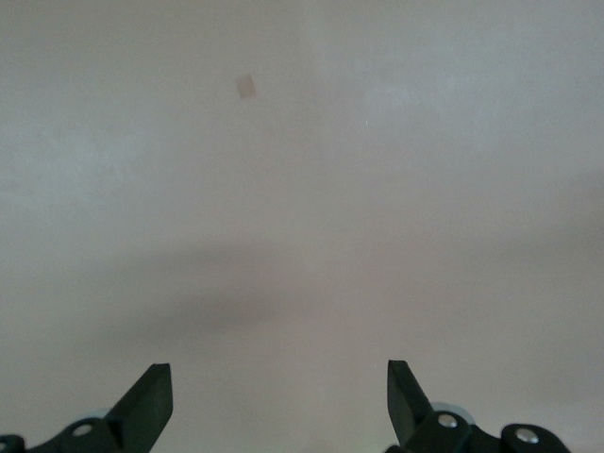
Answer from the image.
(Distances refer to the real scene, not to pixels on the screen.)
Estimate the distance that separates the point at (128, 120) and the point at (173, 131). 2.6 inches
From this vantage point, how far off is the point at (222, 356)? 23.1 inches
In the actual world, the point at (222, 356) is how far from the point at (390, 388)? 19.3 inches
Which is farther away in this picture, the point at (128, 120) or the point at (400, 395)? the point at (128, 120)
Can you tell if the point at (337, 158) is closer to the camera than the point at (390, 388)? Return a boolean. false
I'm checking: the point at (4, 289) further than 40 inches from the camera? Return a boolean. false
